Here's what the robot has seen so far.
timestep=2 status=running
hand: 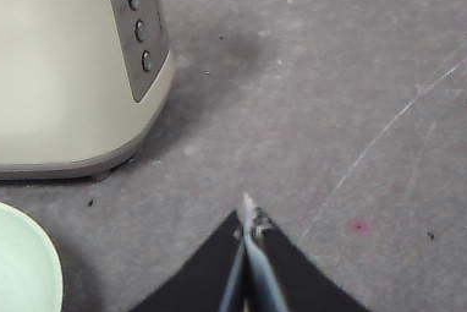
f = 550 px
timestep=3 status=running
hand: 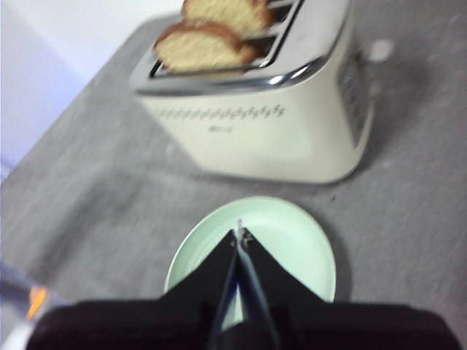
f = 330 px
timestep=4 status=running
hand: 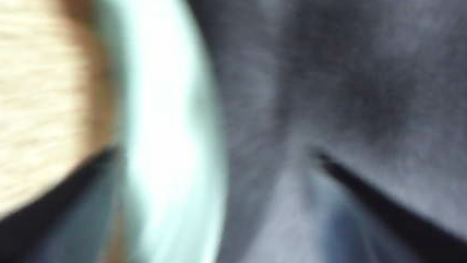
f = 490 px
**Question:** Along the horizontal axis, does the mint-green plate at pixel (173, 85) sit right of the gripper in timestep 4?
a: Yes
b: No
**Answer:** b

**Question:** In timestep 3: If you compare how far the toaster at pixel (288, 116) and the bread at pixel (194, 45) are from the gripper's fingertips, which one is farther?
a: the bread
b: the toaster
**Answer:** a

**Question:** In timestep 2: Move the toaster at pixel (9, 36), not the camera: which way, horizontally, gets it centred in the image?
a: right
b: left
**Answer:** a

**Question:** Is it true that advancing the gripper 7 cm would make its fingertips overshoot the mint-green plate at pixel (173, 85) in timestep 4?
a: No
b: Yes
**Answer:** b

